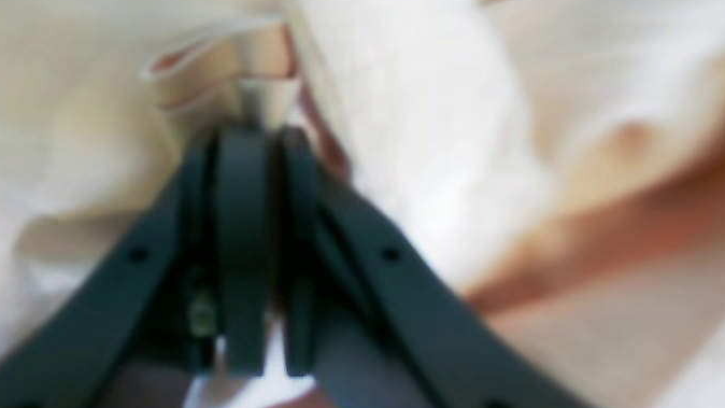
Prompt: how far away is pixel 81,393 from the camera in this shot
[m] Round it.
Response: 0.06

Prompt: Where along the depth axis is pixel 56,338, counting from the camera, in m? Round it.
Response: 0.06

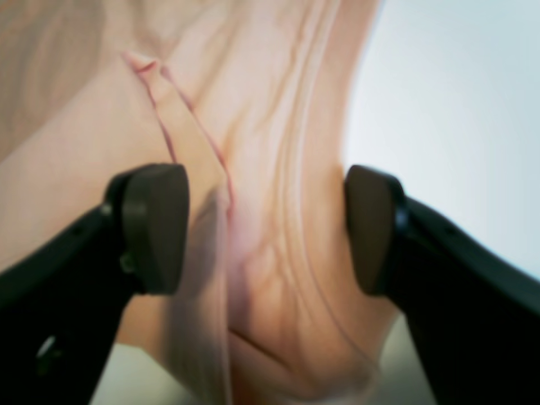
Prompt: how far away is pixel 380,208 from the camera in this shot
[m] Round it.
Response: 0.08

Prompt: Where along the depth axis is pixel 399,252, counting from the camera, in m? Round it.
Response: 0.07

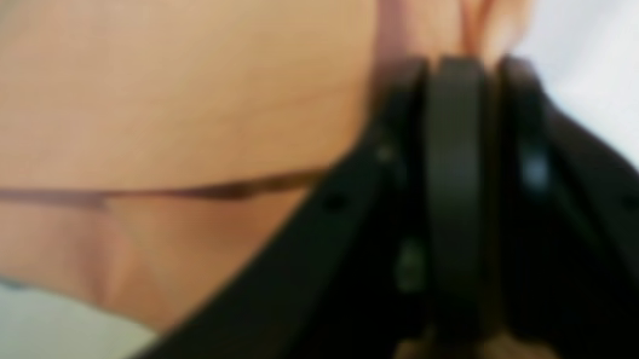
Prompt: how far away is pixel 452,209 from the camera in this shot
[m] Round it.
Response: 0.09

Prompt: Where along the depth axis is pixel 239,325, counting from the camera, in m? Round it.
Response: 0.07

